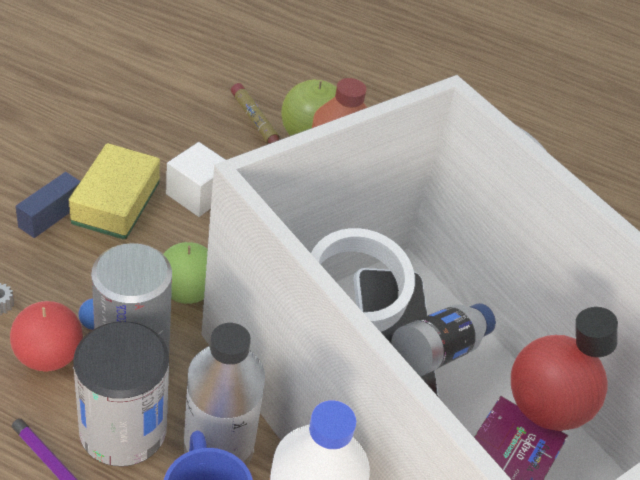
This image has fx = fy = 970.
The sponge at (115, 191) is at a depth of 98.8cm.
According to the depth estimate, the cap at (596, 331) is 75.2cm from the camera.
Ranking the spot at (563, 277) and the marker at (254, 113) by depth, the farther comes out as the marker at (254, 113).
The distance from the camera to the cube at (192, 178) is 100.0cm.
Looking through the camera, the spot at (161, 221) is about 101.8cm away.
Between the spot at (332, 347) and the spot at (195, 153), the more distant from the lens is the spot at (195, 153).
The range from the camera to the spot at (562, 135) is 120.8cm.
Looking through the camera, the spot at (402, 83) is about 123.7cm away.
